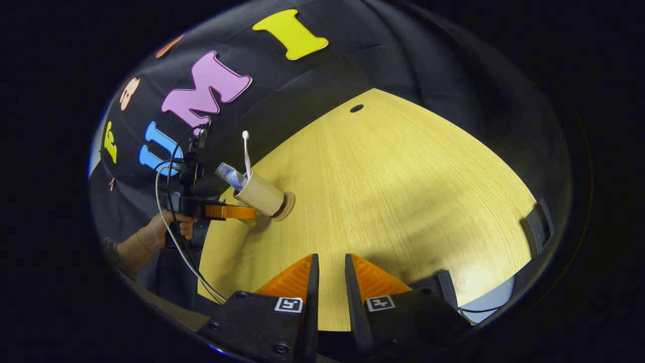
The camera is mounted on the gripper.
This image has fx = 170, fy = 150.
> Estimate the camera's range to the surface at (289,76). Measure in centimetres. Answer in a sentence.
The distance from the camera to the surface at (289,76) is 45.2 centimetres.
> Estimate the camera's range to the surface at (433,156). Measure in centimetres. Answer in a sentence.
The distance from the camera to the surface at (433,156) is 21.9 centimetres.
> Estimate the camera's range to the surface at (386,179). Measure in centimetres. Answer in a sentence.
The distance from the camera to the surface at (386,179) is 25.5 centimetres.
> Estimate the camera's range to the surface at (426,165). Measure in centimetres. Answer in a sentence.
The distance from the camera to the surface at (426,165) is 21.9 centimetres.
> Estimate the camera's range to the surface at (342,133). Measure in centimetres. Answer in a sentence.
The distance from the camera to the surface at (342,133) is 44.0 centimetres.
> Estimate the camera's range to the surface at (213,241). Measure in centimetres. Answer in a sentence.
The distance from the camera to the surface at (213,241) is 63.8 centimetres.
